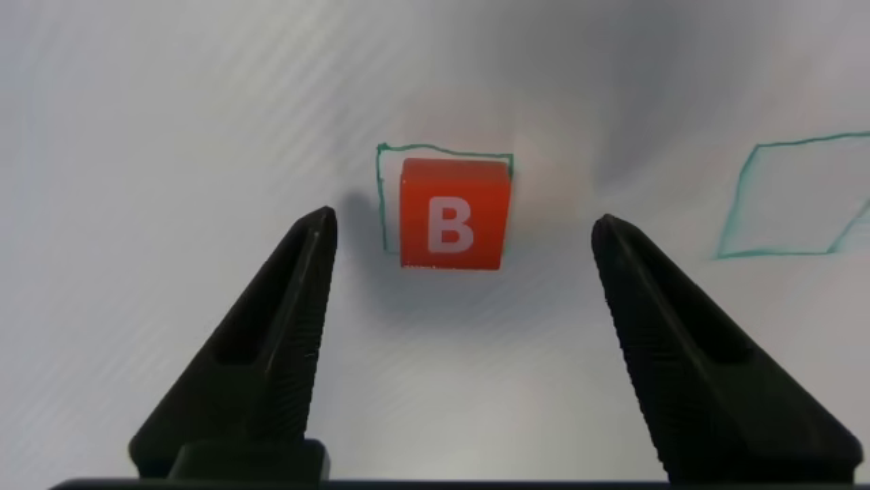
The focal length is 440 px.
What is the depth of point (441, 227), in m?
0.12
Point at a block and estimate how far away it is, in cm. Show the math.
Pixel: (454, 192)
Endpoints: (452, 268), (456, 160)
Apparent span = √((456 − 452)² + (268 − 160)²) = 108 px
Actual span ≈ 3.2 cm
Distance = focal length × actual span / apparent span = 440 × 3.2 / 108 = 13.0 cm
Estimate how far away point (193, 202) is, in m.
0.14
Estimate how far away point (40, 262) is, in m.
0.15
